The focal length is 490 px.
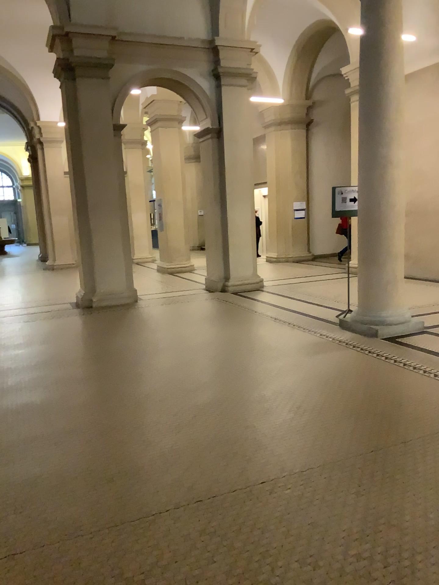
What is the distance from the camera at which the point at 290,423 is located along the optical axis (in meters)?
3.52

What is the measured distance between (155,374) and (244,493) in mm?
2162

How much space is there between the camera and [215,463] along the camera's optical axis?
299cm

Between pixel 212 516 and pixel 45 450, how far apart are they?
1.41 metres

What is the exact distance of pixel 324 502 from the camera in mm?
2547

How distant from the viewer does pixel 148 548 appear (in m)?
2.26

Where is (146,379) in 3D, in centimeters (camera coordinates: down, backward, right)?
(88, -455, -68)

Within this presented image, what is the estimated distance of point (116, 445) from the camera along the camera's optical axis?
3.30 metres

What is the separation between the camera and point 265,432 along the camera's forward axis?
11.1ft

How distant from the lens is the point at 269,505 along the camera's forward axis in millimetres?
2551

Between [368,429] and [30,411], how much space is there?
2.64m

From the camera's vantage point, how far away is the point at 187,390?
4.24 m

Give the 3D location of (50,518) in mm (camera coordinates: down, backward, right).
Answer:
(1214, -2533, -877)

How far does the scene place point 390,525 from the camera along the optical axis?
92.1 inches

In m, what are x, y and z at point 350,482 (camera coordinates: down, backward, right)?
(1.10, -2.72, 0.74)
